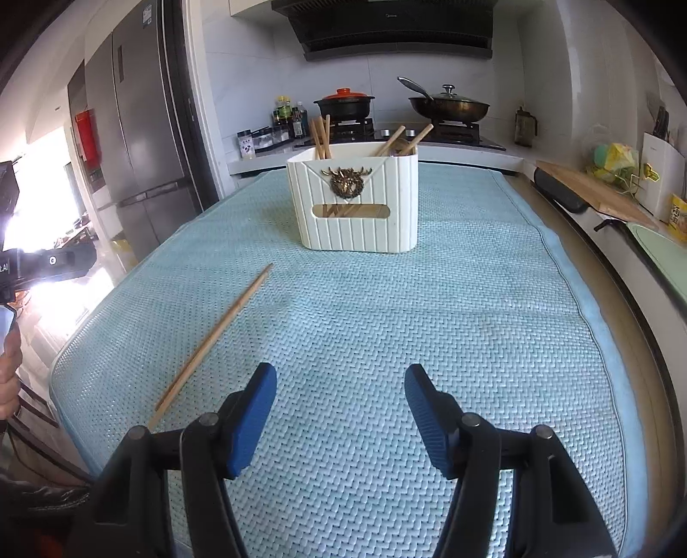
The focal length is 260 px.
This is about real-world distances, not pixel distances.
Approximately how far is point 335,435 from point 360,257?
0.711ft

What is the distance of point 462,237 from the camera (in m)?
0.346

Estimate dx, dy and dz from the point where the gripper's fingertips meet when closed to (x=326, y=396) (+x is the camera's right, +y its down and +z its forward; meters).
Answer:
(-0.011, 0.039, 0.060)

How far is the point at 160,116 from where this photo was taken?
0.689 meters

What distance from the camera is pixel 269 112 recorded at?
102.3 cm

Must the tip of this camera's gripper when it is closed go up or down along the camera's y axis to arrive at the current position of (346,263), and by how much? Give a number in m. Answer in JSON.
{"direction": "up", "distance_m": 0.076}

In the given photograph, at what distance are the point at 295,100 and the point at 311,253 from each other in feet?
4.064

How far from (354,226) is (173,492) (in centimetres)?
33.2

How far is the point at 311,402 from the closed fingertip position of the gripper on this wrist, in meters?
0.075

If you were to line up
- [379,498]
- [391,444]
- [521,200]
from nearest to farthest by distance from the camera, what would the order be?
[379,498]
[391,444]
[521,200]

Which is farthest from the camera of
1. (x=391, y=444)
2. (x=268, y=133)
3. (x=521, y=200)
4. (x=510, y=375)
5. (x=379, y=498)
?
(x=268, y=133)

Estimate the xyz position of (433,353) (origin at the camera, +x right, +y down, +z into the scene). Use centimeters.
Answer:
(7.9, 4.7, 20.8)

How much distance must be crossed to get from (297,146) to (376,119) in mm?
535

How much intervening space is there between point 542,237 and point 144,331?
0.590 meters

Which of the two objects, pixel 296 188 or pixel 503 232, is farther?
pixel 503 232

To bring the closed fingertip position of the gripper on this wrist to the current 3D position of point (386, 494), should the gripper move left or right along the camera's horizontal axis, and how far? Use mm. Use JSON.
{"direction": "right", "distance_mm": 28}

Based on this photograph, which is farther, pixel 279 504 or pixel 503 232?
pixel 503 232

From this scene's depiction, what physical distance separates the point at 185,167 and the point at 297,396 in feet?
3.458

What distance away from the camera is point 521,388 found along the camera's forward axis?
0.542ft

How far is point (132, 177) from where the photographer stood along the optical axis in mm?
938

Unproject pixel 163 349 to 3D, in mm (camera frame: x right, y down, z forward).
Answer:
(-198, 59, 246)

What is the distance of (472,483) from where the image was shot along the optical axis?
0.155 feet

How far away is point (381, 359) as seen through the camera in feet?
0.695

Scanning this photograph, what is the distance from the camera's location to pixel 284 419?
0.582 feet

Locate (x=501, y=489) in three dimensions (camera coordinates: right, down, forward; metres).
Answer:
(0.104, 0.124, 0.111)

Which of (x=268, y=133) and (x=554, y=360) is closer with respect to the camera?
(x=554, y=360)

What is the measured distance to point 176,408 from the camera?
18.3 cm
